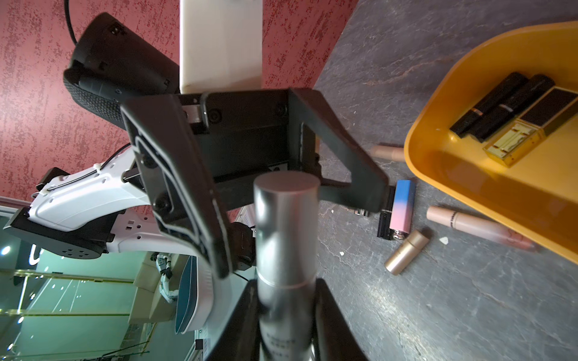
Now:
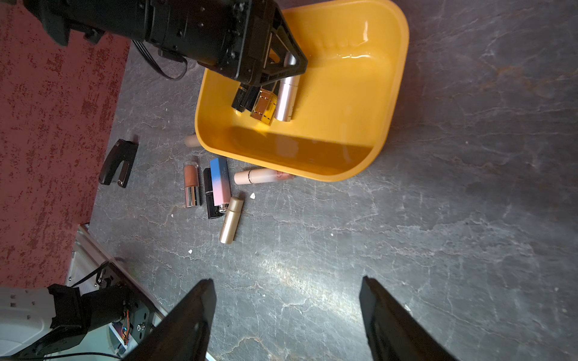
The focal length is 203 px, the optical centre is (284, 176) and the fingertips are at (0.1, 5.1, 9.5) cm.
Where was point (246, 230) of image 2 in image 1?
[420, 272]
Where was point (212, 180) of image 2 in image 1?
[395, 201]
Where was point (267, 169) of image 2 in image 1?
[494, 222]
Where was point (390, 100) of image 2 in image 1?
out of view
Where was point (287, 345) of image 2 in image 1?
out of view
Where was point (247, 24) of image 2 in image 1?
out of view
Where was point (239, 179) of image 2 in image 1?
[435, 215]
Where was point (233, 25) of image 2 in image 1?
out of view
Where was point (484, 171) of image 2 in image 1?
out of view
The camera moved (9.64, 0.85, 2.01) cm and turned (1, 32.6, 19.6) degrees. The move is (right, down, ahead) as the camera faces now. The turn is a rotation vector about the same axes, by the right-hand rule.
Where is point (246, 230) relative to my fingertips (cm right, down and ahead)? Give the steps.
Match in image 1: (420, 272)
Lens distortion: small
Corrected for the turn = (420, 272) rotated by (-1, -32.6, -19.6) degrees = (309, 233)
Disparity in x = 309 − 246 = 63 px
Pixels from centre = 309 − 284 = 25 px
Depth = (focal length × move right − pixels from centre × move ahead) ÷ disparity = (203 × 9.64 − 25 × 2.01) ÷ 63 = (1956.92 − 50.25) ÷ 63 = 1906.67 ÷ 63 = 30.3 cm
Right of the camera ≈ -5.8 cm
Down from the camera ≈ 7.5 cm
From the fingertips = (right, down, depth) − fingertips = (-5.8, 7.5, 30.3) − (0.1, 5.1, 9.5) = (-5.9, 2.4, 20.8) cm
Is that point where the fingertips would close? no
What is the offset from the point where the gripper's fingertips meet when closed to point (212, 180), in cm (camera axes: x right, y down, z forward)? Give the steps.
Match in image 1: (395, 201)
Lens distortion: small
Corrected for the turn = (395, 201) rotated by (-1, -32.6, -19.6) degrees = (274, 186)
Disparity in x = 274 − 212 = 62 px
Pixels from centre = 274 − 284 = -10 px
Depth = (focal length × move right − pixels from centre × move ahead) ÷ disparity = (203 × 9.64 − (-10) × 2.01) ÷ 62 = (1956.92 − (-20.1)) ÷ 62 = 1977.02 ÷ 62 = 31.9 cm
Right of the camera = (x − centre x) × depth ÷ focal length = (212 − 284) × 31.9 ÷ 203 = -11.3 cm
Down from the camera = (y − centre y) × depth ÷ focal length = (180 − 176) × 31.9 ÷ 203 = 0.6 cm
From the fingertips = (right, down, depth) − fingertips = (-11.3, 0.6, 31.9) − (0.1, 5.1, 9.5) = (-11.4, -4.5, 22.4) cm
Is that point where the fingertips would close? no
